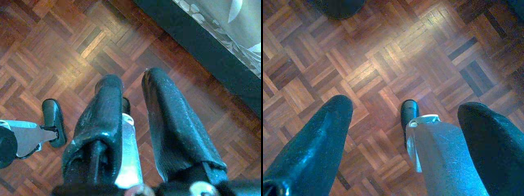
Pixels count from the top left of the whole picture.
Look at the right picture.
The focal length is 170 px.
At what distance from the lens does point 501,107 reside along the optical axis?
2.048 ft

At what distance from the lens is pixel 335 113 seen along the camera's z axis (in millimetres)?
74

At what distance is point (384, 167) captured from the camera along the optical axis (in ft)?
2.124

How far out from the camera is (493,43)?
61.4 cm

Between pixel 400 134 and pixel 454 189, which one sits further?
pixel 400 134

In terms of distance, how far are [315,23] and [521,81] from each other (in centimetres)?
82.6

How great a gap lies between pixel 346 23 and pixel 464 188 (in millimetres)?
673

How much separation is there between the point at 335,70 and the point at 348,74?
54 mm

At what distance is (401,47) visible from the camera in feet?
2.064

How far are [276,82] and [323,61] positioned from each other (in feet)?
0.704

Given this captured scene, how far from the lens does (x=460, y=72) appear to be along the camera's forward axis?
625 millimetres

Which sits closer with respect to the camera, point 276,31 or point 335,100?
point 335,100

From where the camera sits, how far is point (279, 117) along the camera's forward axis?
669 millimetres

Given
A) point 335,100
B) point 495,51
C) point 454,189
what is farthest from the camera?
point 495,51

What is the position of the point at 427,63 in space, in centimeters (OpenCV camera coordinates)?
(13.2, -12.9, 62.8)

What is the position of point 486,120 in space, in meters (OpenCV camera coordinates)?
(0.043, 0.010, 0.074)

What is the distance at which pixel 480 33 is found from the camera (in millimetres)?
615
